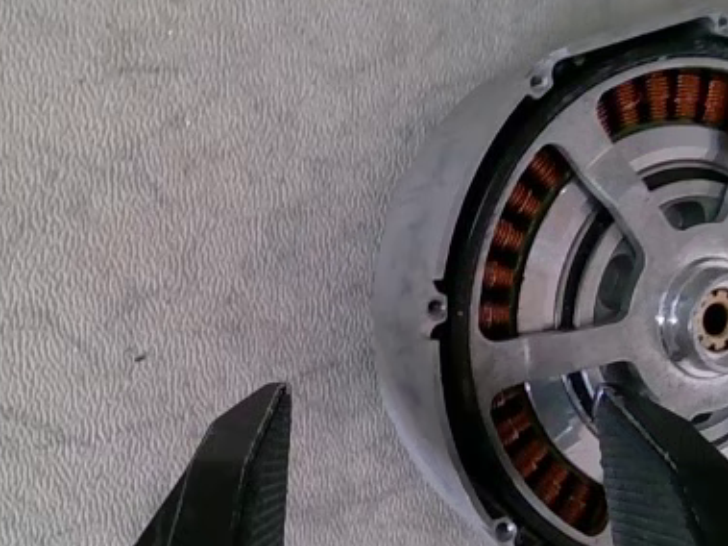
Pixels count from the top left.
Not the pixel distance, the real one: how far is the spoked rotor at (675, 308) from the motor housing at (435, 283) in centimeters? Tell me briefly. 3.6 centimeters or so.
Looking at this photo, what's the depth of the surface at (410, 75) in centimeters? Tell me briefly. I'd estimate 13.3 centimeters.
Give me the range from the camera to the spoked rotor at (675, 308). Use centimeters. Tell me briefly. Maybe 11.0 centimeters.
From this vantage point, how far off is the motor housing at (435, 283) in centimeters? Tell me briefly. Somewhere near 10.6 centimeters.
Need depth of the surface at (725, 504) from the camera. Use centimeters. Tell me briefly. It's 7.3 centimeters away.
the surface at (4, 133) further than 8 centimeters from cam
True or false? True
Could you estimate how far the surface at (41, 337) is from the camera in centimeters? Tell me briefly. 11.6 centimeters from the camera.
